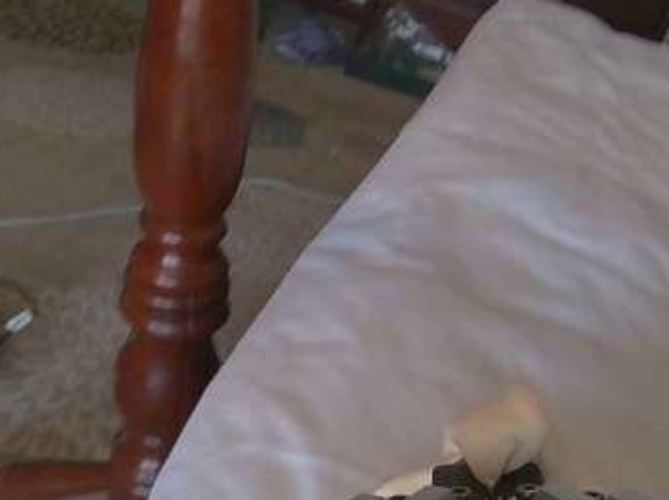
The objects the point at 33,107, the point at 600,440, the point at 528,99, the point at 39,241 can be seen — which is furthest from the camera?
the point at 33,107

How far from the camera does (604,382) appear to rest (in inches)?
18.91

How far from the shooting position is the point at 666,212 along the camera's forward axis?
75.2 centimetres

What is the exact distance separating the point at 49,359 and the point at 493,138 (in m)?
0.848

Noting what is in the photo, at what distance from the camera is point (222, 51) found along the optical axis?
0.630m

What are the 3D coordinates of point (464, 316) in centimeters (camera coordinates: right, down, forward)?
(8.7, 4.4, 50.0)

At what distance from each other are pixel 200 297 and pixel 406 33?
251.2 cm

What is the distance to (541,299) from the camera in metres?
0.561

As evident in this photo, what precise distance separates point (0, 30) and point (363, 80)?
3.870 feet

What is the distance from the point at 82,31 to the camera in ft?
8.708

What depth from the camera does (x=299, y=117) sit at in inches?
96.70

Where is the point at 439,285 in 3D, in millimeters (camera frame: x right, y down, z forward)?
(75, 25, 538)

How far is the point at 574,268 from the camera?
60.7 centimetres

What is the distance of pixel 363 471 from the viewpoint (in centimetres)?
36.5

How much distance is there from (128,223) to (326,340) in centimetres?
131.3

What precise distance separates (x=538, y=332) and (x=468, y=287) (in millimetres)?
64

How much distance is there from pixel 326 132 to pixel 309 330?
1971 millimetres

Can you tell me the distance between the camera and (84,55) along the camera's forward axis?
2.478 metres

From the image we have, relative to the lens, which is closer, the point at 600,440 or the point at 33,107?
the point at 600,440

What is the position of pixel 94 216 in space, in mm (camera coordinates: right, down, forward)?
(-501, -69, 1706)

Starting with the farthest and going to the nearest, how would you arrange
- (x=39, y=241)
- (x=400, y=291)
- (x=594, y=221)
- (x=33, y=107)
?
(x=33, y=107), (x=39, y=241), (x=594, y=221), (x=400, y=291)

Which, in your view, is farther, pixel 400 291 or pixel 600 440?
pixel 400 291

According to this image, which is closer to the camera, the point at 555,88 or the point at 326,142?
the point at 555,88
